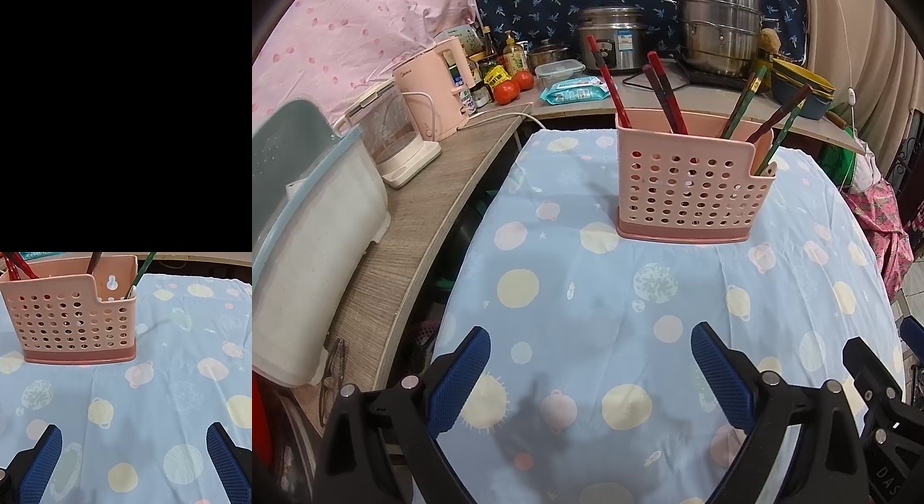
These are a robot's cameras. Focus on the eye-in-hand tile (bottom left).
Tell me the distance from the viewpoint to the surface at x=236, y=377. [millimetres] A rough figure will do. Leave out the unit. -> 319
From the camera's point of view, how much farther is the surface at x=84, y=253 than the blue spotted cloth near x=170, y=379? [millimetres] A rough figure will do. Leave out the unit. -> 291
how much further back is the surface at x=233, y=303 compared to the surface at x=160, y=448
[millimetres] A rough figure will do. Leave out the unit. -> 190
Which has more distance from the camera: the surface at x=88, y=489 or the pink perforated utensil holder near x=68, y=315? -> pink perforated utensil holder near x=68, y=315
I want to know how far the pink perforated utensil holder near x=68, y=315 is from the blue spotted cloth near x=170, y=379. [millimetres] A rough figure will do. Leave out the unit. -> 164
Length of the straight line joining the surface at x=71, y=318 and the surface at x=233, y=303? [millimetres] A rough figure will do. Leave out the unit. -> 360
